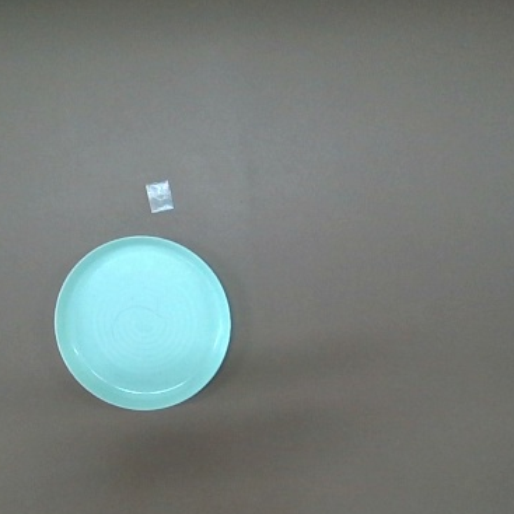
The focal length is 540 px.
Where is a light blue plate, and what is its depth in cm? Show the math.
Pixel: (142, 303)
Endpoints: (55, 323), (230, 323)
Span in the image = 230 − 55 = 175 px
Real span ≈ 18.6 cm
Distance = focal length × real span / span in the image = 540 × 18.6 / 175 = 57.4 cm
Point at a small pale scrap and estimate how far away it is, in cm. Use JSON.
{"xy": [157, 191], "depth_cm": 57.0}
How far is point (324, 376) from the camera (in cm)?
60.3
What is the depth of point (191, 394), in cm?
58.5
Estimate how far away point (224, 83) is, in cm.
55.5
